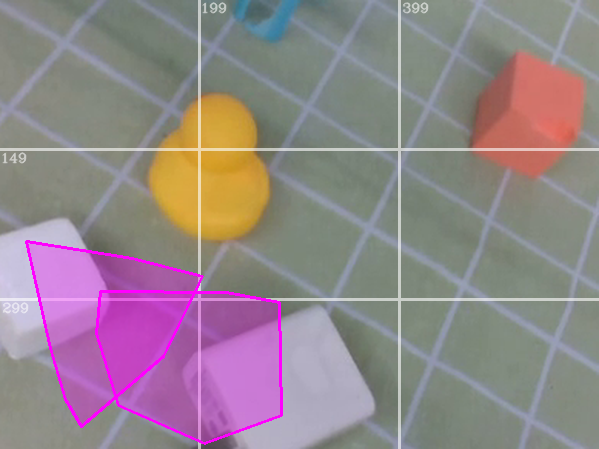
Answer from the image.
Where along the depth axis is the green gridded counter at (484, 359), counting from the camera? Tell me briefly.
387 mm, roughly.
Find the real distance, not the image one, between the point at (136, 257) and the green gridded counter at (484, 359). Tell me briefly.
They're about 150 mm apart.
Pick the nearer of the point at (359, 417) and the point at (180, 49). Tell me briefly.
The point at (359, 417) sits closer.
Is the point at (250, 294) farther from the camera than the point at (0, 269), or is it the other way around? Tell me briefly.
Looks like the point at (250, 294).
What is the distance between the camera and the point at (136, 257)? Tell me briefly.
I'd say 353 mm.
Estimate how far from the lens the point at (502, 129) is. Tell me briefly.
Estimated at 421 mm.
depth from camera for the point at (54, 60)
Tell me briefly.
Maybe 381 mm.
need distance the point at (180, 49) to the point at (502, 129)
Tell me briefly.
Straight line: 147 mm.
